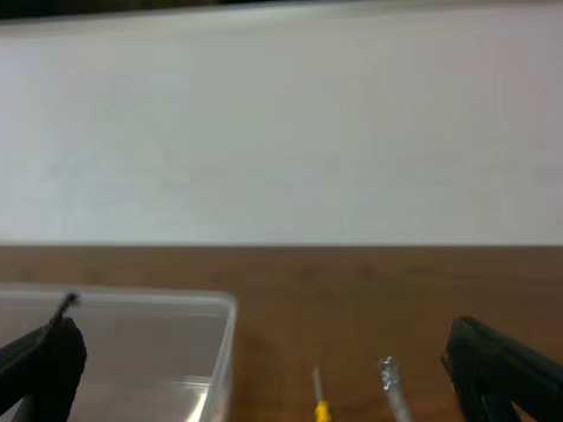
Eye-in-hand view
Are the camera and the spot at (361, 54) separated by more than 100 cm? No.
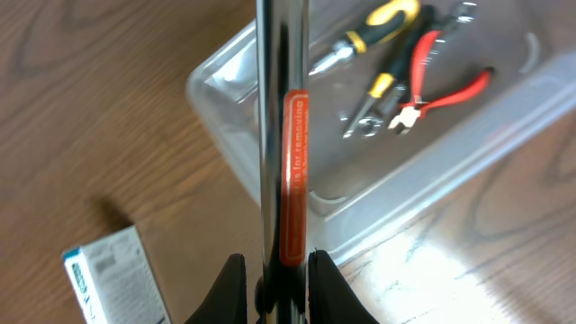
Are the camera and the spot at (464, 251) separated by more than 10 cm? Yes.
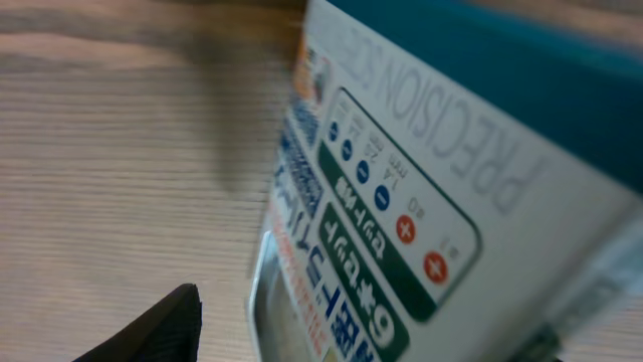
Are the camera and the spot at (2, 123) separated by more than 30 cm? No.
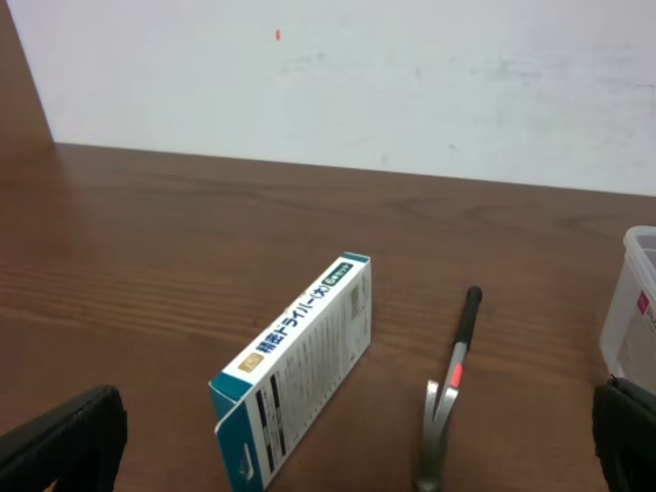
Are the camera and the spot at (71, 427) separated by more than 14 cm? No.
